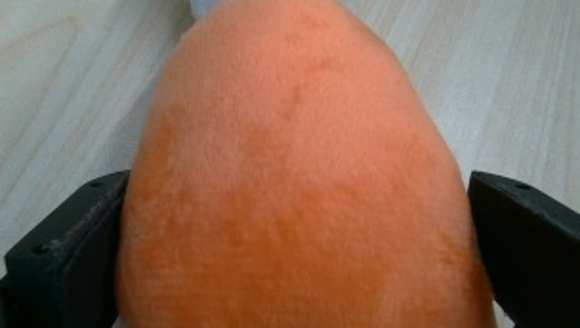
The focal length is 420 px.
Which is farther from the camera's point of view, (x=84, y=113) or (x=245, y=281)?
(x=84, y=113)

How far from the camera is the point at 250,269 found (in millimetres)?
64

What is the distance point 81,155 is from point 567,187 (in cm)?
15.2

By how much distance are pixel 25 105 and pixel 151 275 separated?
0.077 m

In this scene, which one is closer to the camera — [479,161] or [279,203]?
[279,203]

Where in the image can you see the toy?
(300, 159)

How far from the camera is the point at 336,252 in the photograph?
2.54 inches

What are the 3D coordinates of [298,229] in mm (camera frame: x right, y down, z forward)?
(1, 10, 65)

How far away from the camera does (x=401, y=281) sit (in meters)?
0.066

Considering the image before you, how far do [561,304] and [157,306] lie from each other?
0.217 ft

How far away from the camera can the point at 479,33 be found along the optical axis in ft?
0.497

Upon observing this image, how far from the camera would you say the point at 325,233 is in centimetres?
6.5

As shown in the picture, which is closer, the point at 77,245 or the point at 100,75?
the point at 77,245

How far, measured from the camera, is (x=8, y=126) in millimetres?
110

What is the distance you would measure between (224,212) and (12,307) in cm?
3.5

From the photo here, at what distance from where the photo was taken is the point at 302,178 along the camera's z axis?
2.65 inches

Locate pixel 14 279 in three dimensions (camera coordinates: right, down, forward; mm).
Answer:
(-42, 17, 59)

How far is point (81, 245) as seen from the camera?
0.215 feet
